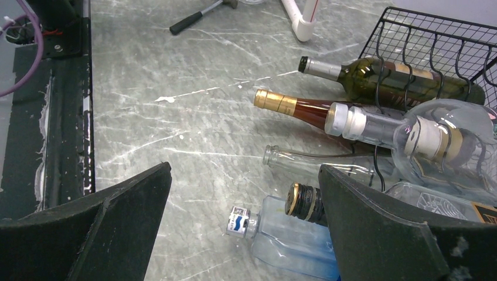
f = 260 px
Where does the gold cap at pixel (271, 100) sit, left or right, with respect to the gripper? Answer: right
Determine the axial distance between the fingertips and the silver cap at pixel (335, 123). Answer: 8.9 cm
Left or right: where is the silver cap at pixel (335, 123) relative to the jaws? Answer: right
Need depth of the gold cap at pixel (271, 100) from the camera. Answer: 38.2 cm
